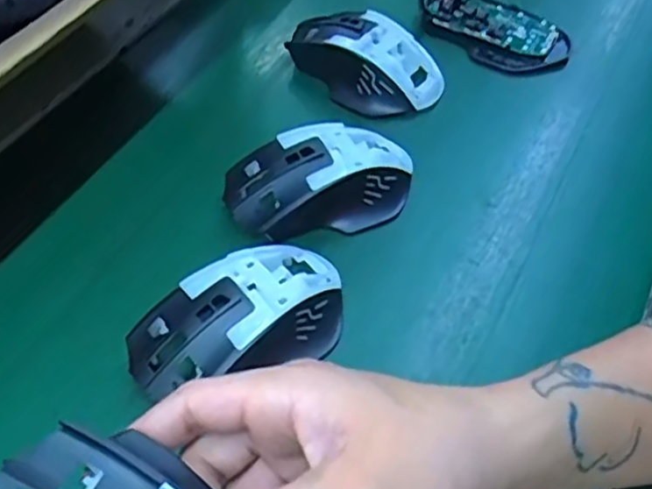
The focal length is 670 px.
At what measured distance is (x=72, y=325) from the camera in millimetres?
338

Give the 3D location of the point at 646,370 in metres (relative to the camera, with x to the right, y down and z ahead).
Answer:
(0.126, 0.050, 0.260)

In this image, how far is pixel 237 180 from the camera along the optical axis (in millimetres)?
397

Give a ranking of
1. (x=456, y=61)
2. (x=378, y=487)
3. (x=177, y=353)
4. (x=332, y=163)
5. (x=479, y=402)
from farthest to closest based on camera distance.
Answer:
1. (x=456, y=61)
2. (x=332, y=163)
3. (x=177, y=353)
4. (x=479, y=402)
5. (x=378, y=487)

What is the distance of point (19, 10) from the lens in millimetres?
389

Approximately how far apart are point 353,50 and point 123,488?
32.2 cm

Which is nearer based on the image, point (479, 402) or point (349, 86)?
point (479, 402)

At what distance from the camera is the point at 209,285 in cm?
33.0

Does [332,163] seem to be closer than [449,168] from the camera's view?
Yes

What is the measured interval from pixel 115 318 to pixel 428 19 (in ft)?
1.075

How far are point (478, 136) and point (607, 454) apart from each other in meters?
0.249

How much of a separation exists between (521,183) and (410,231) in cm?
8.2

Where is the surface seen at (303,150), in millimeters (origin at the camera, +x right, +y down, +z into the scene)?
(-13, -54, 382)

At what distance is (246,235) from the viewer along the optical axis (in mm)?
372

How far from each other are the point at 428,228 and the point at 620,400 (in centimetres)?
17.4

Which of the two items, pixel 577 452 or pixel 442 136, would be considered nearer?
pixel 577 452

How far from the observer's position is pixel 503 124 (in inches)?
17.71

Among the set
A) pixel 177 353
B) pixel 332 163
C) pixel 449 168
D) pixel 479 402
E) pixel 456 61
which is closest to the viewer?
pixel 479 402

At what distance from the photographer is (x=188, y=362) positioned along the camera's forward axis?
31.5cm

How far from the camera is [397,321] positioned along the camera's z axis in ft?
1.154

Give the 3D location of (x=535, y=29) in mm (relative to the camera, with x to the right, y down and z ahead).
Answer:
(156, -161, 500)

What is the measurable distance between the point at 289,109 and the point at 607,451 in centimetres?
31.4

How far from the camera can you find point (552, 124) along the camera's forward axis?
1.485ft
